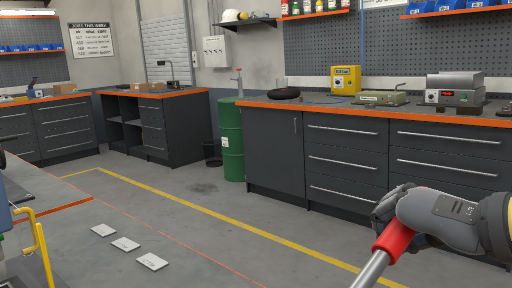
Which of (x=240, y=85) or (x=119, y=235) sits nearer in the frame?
(x=119, y=235)

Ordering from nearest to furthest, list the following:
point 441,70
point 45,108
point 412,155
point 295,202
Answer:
point 412,155 < point 441,70 < point 295,202 < point 45,108

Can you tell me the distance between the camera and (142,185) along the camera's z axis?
4226 mm

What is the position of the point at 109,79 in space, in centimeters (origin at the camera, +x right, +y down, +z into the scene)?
(-235.4, -103.6, 633.7)

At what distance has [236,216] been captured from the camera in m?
3.289

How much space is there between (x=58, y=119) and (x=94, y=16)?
1.833 metres

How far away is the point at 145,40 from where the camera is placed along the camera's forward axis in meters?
5.694

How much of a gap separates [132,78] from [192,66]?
1700mm

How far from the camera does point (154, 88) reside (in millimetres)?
5161

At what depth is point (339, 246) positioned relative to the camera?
2696 mm

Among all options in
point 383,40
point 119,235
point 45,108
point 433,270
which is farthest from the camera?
point 45,108

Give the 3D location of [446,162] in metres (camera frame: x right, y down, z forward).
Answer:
(1.145, 0.111, 2.370)

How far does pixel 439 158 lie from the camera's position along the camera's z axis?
2394 mm

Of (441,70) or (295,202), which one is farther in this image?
(295,202)

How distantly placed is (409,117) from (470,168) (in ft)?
1.476

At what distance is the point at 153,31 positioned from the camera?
5.494 metres

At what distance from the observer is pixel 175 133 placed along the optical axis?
4688 millimetres

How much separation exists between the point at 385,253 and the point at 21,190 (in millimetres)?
1447

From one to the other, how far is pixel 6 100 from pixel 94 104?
4.573 ft

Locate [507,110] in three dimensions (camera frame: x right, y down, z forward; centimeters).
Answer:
(136.5, -18.2, 214.1)

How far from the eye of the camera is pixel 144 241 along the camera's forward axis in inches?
39.98

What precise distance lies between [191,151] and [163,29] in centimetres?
174.7

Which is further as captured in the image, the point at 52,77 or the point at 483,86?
the point at 52,77
